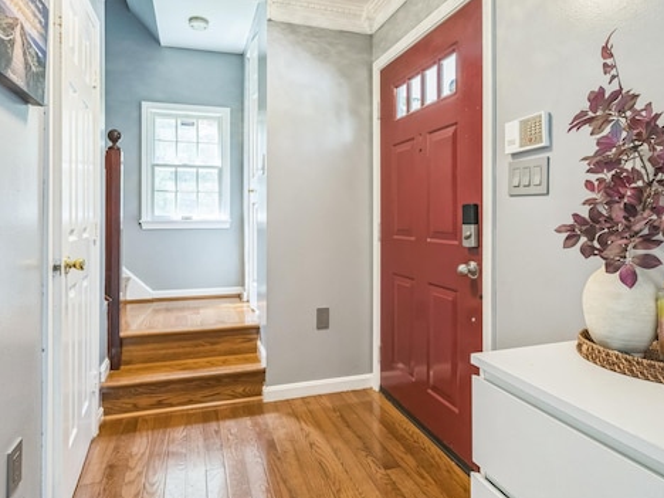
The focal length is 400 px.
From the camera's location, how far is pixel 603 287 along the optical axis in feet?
3.23

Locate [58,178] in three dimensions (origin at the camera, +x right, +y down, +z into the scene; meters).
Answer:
(-1.00, -0.26, 1.40)

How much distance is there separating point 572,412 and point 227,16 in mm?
3570

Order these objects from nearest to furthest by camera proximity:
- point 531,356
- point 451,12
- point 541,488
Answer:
point 541,488 → point 531,356 → point 451,12

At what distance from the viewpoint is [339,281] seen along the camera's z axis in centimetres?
264

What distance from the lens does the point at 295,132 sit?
2468 millimetres

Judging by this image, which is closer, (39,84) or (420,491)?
(39,84)

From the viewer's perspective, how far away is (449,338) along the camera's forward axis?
1960 millimetres

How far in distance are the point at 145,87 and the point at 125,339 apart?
2.46 meters

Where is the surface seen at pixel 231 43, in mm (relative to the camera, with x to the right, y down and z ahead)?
(-967, -1976, 3735)

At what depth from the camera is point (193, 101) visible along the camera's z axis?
3859mm

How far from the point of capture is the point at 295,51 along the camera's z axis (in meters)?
2.43

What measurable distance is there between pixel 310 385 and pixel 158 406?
2.99 ft

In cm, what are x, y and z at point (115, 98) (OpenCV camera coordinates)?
(-204, -141, 361)

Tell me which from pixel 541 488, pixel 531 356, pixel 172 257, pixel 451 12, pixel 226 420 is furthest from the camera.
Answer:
pixel 172 257

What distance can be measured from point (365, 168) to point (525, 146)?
127 cm

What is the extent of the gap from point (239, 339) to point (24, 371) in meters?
1.69

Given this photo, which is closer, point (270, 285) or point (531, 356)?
point (531, 356)

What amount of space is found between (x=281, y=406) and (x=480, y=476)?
163 cm

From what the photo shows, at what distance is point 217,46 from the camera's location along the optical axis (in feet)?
12.4

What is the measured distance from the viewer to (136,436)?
81.9 inches

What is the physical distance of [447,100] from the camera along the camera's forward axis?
1.91 metres

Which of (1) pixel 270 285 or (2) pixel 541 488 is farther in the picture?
(1) pixel 270 285
